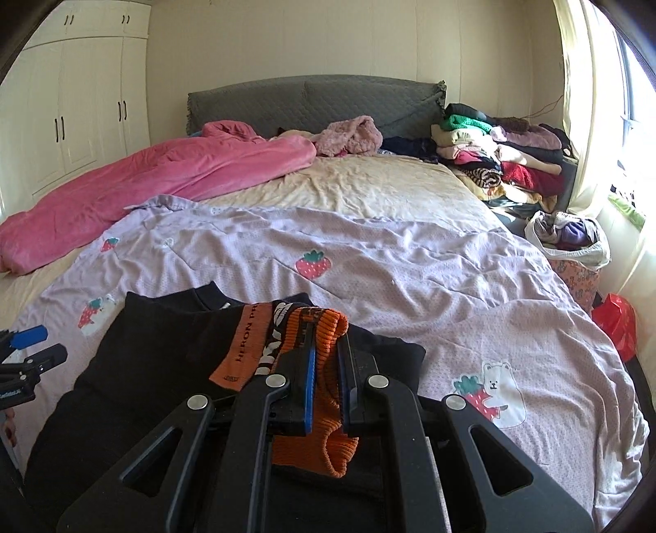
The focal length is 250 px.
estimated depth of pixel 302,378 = 8 centimetres
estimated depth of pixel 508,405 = 18 centimetres
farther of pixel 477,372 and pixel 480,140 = Pixel 480,140
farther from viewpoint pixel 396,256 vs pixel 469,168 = Pixel 469,168
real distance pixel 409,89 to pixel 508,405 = 202 centimetres
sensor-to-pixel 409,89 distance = 147 centimetres
